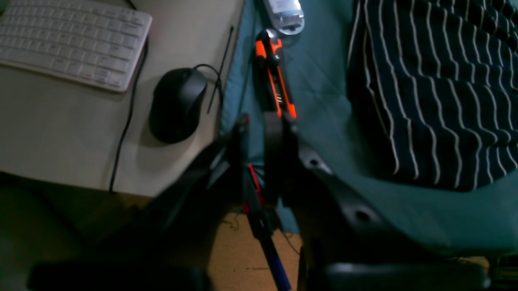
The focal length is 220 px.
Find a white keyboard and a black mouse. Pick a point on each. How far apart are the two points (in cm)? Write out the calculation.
White keyboard: pixel (73, 41), depth ≈ 30.9 cm
Black mouse: pixel (179, 104), depth ≈ 27.3 cm
Gap across the image ≈ 19.3 cm
Depth gap = 30.9 - 27.3 = 3.6 cm
Distance = √(gap across the image² + depth gap²) = √(19.3² + 3.6²) = 19.6 cm
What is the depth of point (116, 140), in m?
0.290
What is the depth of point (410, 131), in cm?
29.0
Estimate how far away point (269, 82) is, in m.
0.305
